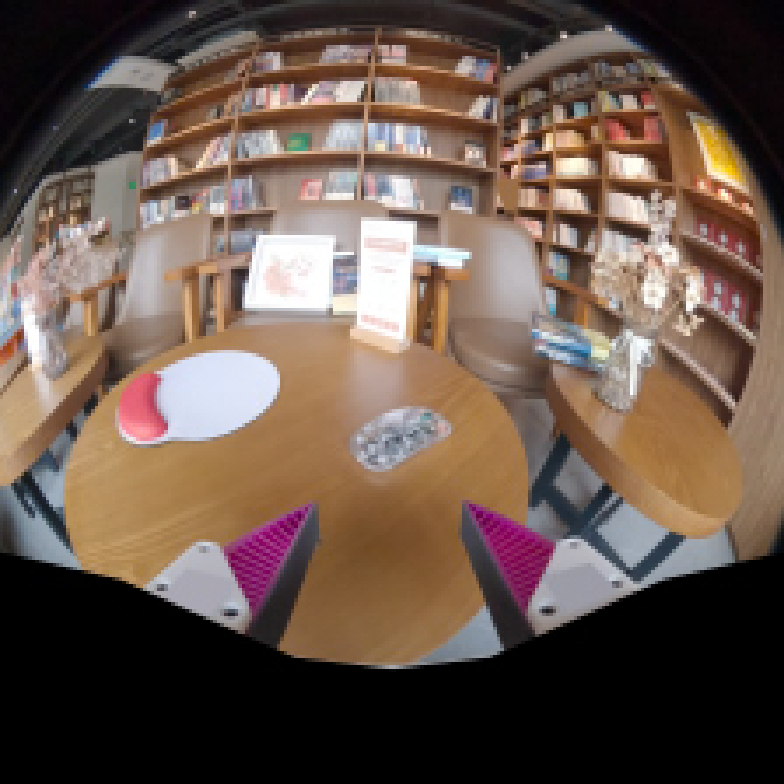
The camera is 22.0cm above the tabletop.
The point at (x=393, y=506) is 0.0cm above the tabletop.
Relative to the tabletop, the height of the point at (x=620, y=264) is 23.4cm.
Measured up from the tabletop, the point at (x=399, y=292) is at 10.1cm.
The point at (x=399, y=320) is 5.5cm above the tabletop.
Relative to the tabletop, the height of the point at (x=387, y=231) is 19.9cm.
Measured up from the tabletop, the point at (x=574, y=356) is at 2.1cm.
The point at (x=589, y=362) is 1.7cm above the tabletop.
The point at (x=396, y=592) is 0.0cm above the tabletop.
